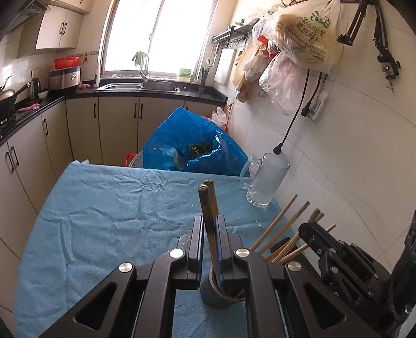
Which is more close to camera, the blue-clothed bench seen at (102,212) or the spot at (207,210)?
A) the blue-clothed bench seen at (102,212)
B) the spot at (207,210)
B) the spot at (207,210)
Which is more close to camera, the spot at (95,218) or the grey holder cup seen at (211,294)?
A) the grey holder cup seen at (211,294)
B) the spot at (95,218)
A) the grey holder cup seen at (211,294)
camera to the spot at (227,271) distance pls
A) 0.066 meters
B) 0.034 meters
A) 0.066 meters
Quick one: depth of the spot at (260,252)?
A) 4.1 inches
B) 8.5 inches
B) 8.5 inches
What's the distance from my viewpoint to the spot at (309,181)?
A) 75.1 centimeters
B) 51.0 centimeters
B) 51.0 centimeters
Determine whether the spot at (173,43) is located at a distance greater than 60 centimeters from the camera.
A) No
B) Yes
B) Yes
